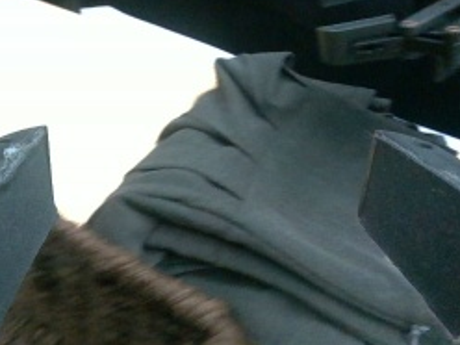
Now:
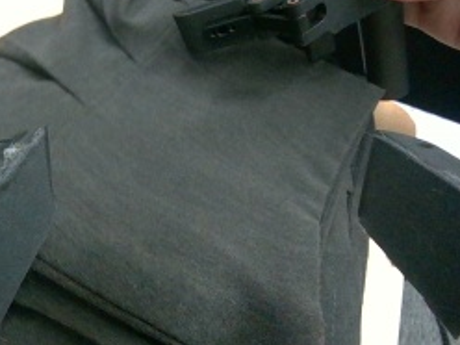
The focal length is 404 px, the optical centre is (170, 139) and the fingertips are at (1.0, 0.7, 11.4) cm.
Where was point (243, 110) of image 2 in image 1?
[359, 166]
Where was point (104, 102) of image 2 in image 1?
[268, 161]
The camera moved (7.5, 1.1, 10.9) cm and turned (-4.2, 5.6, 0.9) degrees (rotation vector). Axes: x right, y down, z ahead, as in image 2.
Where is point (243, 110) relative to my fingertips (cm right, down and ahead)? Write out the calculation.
Match in image 1: (359, 166)
Lens distortion: small
Without the rotation = (359, 166) rotated by (4.2, -5.6, -0.9) degrees = (313, 133)
Parallax in x = 313 − 243 = 70 px
Pixels from centre = 313 − 170 = 143 px
Depth = (focal length × move right − pixels from centre × move ahead) / parallax = (404 × 7.5 − 143 × 10.9) / 70 = (3030 − 1558.7) / 70 = 1471.3 / 70 = 21.0 cm
Right of the camera = (x − centre x) × depth / focal length = (243 − 170) × 21.0 / 404 = 3.8 cm
Down from the camera = (y − centre y) × depth / focal length = (110 − 139) × 21.0 / 404 = -1.5 cm
Offset = (right, down, depth) − fingertips = (3.8, -1.5, 21.0) − (1.0, 0.7, 11.4) = (2.8, -2.2, 9.6) cm
If I closed now, would that point be between the fingertips? no
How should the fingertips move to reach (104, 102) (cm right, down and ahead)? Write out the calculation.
Match in image 1: (268, 161)
Lens distortion: small
Without the rotation = (268, 161) rotated by (4.2, -5.6, -0.9) degrees = (227, 130)
Parallax in x = 227 − 104 = 123 px
Pixels from centre = 227 − 170 = 57 px
Depth = (focal length × move right − pixels from centre × move ahead) / parallax = (404 × 7.5 − 57 × 10.9) / 123 = (3030 − 621.3) / 123 = 2408.7 / 123 = 19.6 cm
Right of the camera = (x − centre x) × depth / focal length = (104 − 170) × 19.6 / 404 = -3.2 cm
Down from the camera = (y − centre y) × depth / focal length = (102 − 139) × 19.6 / 404 = -1.8 cm
Offset = (right, down, depth) − fingertips = (-3.2, -1.8, 19.6) − (1.0, 0.7, 11.4) = (-4.2, -2.5, 8.2) cm
If I closed now, would that point be between the fingertips? no
